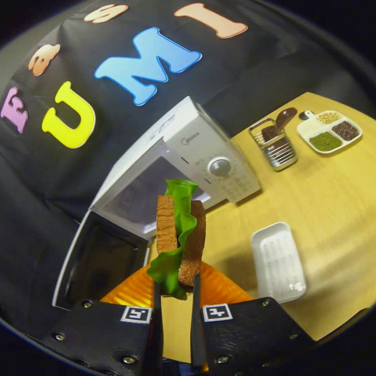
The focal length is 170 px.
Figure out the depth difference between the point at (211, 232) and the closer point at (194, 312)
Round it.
Approximately 34 cm.
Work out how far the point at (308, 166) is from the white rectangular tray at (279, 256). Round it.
About 24 cm.
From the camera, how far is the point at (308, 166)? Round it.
The point at (308, 166) sits about 31 cm away.
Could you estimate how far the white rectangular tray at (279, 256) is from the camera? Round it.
It's roughly 24 cm from the lens.
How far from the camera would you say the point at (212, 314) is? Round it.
That's 6 cm.
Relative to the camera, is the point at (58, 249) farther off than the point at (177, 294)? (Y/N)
Y.
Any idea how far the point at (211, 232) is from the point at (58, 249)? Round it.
I get 94 cm.
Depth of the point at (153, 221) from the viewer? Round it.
About 51 cm.
